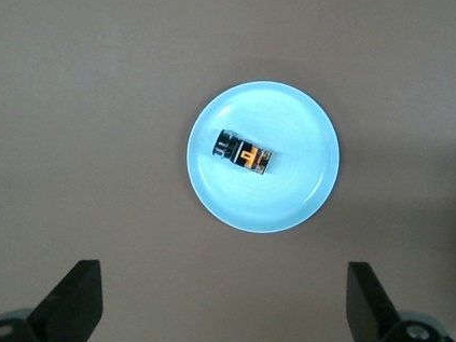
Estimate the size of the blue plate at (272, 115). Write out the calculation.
Real span ≈ 18.7 cm
Edges: (187, 157), (339, 157)
Apparent span = 339 − 187 = 152 px
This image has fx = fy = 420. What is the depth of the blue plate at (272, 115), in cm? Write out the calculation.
Depth = focal length × real span ÷ apparent span = 420 × 18.7 ÷ 152 = 51.7 cm
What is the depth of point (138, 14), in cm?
52.5
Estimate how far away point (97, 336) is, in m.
0.541
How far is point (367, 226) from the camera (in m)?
0.534
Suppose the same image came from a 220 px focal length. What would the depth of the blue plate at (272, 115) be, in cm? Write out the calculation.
Depth = focal length × real span ÷ apparent span = 220 × 18.7 ÷ 152 = 27.1 cm
